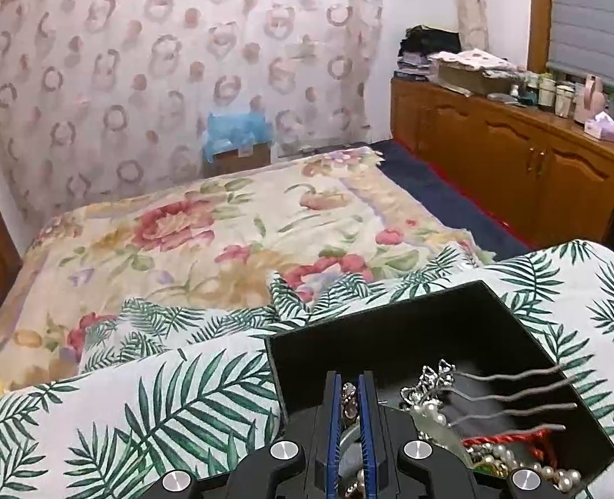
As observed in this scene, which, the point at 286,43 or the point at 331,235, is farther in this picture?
the point at 286,43

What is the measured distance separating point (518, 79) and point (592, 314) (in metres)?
1.637

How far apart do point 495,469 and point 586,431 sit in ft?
0.156

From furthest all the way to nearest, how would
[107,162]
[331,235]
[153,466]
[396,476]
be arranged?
[107,162]
[331,235]
[153,466]
[396,476]

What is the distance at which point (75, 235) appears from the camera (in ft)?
3.211

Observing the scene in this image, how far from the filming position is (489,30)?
1.554 meters

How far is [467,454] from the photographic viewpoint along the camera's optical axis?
126 millimetres

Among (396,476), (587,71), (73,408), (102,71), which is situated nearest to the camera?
(396,476)

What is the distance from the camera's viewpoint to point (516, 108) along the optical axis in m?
1.236

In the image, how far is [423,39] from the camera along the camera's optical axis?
1675mm

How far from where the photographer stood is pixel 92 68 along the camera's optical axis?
1.391 m

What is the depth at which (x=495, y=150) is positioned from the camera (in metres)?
1.366

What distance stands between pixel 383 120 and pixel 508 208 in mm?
1072

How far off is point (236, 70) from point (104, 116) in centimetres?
75.2

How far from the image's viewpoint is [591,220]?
0.963 m

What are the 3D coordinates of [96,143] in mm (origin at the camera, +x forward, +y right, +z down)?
(1599, -1164, -613)

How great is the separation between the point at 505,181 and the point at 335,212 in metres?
0.903

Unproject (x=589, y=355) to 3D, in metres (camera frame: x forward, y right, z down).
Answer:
(0.186, 0.208, 0.073)

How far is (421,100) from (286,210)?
127.4 cm

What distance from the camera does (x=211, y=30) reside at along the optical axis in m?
1.545

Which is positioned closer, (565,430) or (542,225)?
(565,430)

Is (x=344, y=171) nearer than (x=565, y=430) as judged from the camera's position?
No

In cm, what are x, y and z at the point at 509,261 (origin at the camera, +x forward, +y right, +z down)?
(28.0, 18.3, 0.7)
